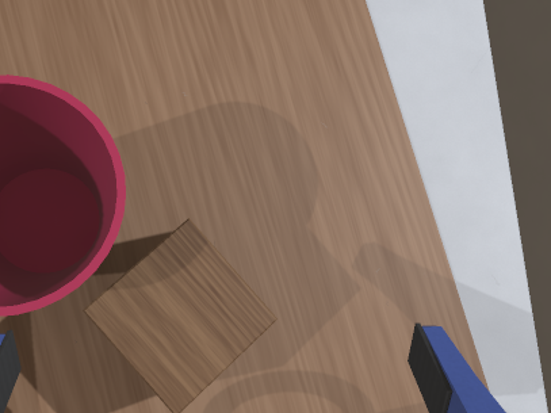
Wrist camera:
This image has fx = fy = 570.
the cube at column 180, row 316 depth from viewpoint ... 22.6 cm
estimated depth of point column 290, row 214 ... 29.9 cm
camera-to-point column 159, row 233 distance ... 28.3 cm
point column 460, row 214 range from camera ... 32.3 cm
point column 493, row 333 observed depth ... 31.9 cm
point column 60, row 340 compared to point column 466, row 125, nearer ... point column 60, row 340
